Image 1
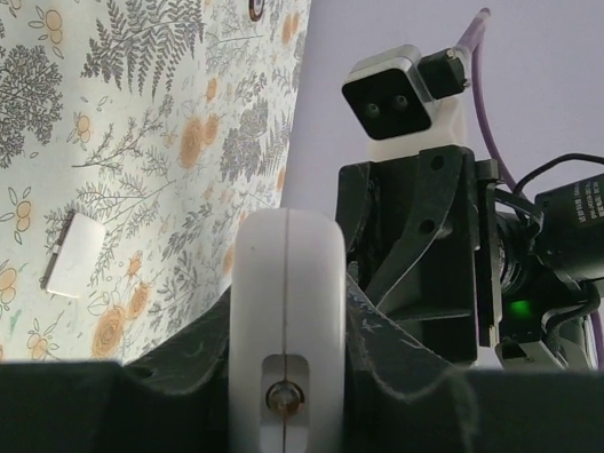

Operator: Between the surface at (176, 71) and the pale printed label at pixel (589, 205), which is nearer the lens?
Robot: the pale printed label at pixel (589, 205)
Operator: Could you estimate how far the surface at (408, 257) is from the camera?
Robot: approx. 8.3 inches
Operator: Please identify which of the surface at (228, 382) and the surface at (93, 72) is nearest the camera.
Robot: the surface at (228, 382)
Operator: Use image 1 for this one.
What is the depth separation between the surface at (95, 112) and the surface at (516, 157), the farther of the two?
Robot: approx. 17.9 inches
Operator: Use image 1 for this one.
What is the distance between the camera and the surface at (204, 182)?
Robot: approx. 19.0 inches
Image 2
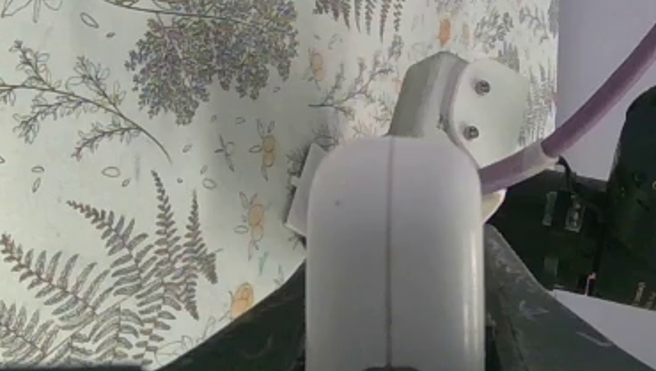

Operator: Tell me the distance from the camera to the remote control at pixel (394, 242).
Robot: approx. 2.7 inches
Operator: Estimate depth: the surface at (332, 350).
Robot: approx. 2.8 inches
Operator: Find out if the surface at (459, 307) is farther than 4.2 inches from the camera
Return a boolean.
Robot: false
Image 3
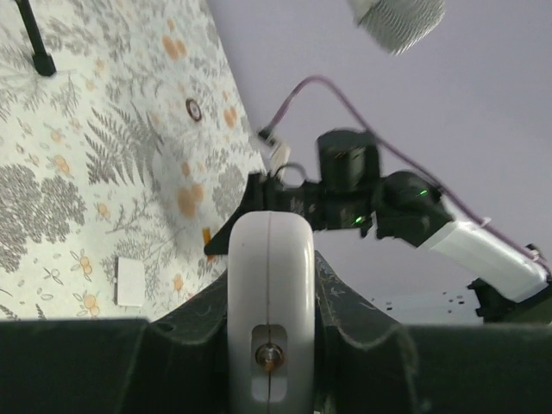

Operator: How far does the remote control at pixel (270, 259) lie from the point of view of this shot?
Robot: approx. 2.6 inches
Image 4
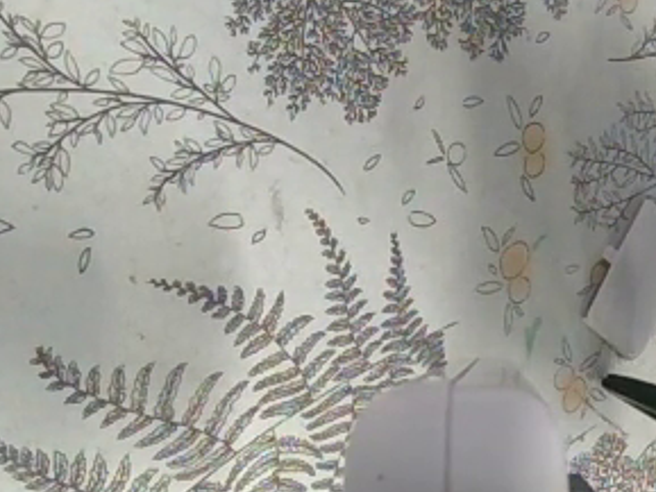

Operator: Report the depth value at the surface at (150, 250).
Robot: approx. 8.8 inches
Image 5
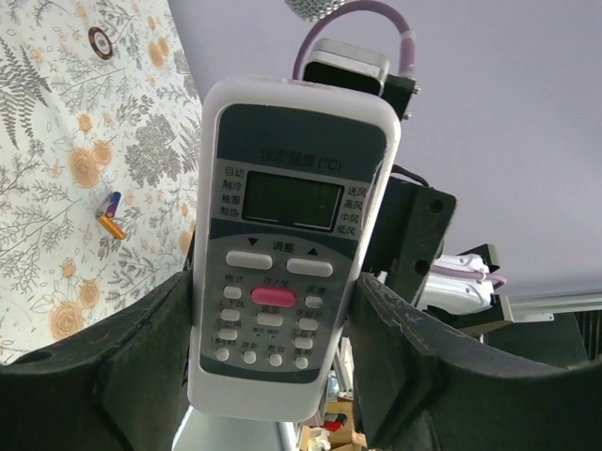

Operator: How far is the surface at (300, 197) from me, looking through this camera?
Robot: approx. 4.7 inches
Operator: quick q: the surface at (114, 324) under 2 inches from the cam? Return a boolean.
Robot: false
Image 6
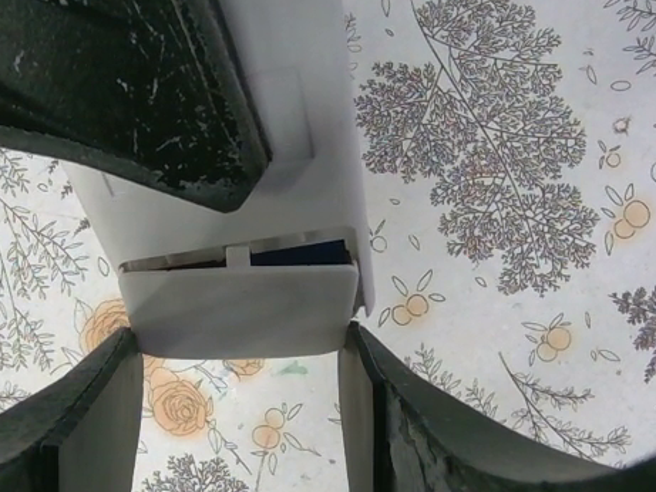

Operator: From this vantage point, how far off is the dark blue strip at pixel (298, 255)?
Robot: approx. 4.9 inches
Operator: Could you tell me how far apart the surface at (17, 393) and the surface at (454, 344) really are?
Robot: approx. 8.2 inches
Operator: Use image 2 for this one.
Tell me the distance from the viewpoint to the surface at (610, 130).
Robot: approx. 33.9 inches
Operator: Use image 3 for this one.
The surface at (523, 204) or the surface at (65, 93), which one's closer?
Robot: the surface at (65, 93)
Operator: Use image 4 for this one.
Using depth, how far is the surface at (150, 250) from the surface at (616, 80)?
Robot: approx. 6.5 inches
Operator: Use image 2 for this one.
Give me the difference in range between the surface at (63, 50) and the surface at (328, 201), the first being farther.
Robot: approx. 8.6 inches
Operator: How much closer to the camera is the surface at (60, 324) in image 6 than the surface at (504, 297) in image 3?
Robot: 8.7 inches
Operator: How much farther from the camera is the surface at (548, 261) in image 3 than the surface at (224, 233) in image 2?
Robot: 15.6 inches
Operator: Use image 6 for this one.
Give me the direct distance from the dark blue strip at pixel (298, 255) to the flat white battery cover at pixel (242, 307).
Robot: approx. 0.7 inches
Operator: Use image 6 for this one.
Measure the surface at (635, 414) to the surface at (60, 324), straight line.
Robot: approx. 10.2 inches
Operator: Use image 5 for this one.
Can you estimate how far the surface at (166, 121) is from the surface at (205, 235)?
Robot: approx. 22.4 inches
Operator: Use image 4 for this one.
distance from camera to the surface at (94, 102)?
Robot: approx. 8.3 inches
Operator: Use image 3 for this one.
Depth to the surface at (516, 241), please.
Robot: approx. 30.8 inches
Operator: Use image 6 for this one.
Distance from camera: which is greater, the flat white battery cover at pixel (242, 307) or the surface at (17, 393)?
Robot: the surface at (17, 393)
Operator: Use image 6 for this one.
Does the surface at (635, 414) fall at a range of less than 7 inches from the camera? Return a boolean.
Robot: false
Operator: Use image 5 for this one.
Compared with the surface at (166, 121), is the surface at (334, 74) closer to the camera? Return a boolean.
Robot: true
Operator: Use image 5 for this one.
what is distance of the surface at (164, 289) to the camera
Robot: approx. 4.8 inches
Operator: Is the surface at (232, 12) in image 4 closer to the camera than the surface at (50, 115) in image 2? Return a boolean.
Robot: true
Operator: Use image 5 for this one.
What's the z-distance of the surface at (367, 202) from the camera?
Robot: approx. 4.8 inches
